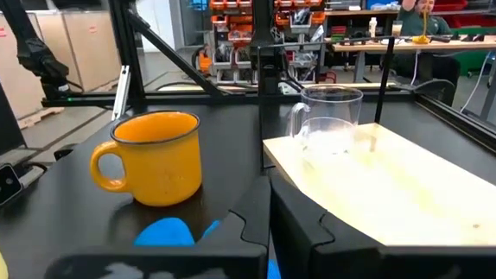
the spot where the yellow mug located at (154, 143) is: what camera-relative move (left/right, up/down, forward/back) gets the thin black frame post located at (388, 57) there? (in millimeters) 315 left, then 127 down, then 105 back
With an aperture of 52 millimeters, is the gripper too narrow for the yellow mug? yes
